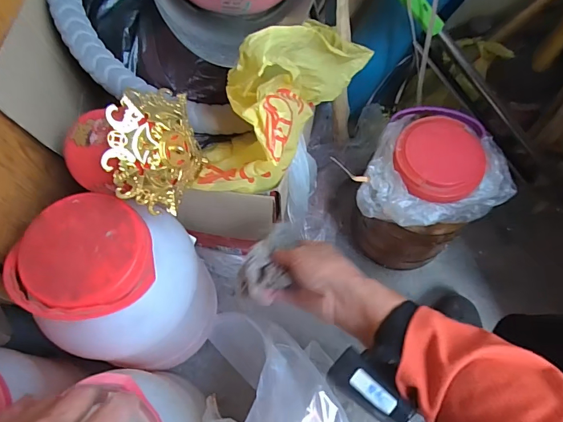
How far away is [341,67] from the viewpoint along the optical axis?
53.5 centimetres

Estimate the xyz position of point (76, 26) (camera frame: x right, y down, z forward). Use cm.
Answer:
(-24.0, -21.6, 48.6)

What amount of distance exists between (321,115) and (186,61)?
1.274ft

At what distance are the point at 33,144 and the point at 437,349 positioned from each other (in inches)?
20.48

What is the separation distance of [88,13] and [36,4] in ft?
0.19

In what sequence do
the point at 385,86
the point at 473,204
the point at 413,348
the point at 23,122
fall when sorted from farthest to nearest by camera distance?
1. the point at 385,86
2. the point at 473,204
3. the point at 23,122
4. the point at 413,348

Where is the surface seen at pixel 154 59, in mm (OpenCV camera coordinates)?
(-159, -190, 522)

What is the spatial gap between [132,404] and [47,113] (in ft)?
1.28

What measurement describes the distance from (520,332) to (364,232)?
0.27 meters

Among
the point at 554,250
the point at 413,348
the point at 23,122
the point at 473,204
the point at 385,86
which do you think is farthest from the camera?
the point at 385,86

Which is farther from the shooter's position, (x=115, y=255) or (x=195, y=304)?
(x=195, y=304)

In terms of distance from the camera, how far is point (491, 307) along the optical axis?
2.403 ft

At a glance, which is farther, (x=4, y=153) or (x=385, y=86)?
(x=385, y=86)

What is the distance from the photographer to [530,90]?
2.523 ft

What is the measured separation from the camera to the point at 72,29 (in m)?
0.49

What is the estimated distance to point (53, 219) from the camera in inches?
17.92

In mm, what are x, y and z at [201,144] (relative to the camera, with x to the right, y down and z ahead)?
(-103, -86, 537)

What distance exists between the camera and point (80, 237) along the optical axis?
448 mm

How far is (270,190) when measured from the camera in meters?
0.53

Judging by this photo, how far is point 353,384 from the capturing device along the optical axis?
333 mm

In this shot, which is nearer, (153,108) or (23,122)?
(153,108)

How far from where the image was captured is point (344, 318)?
0.37 meters

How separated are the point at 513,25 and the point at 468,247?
15.84 inches
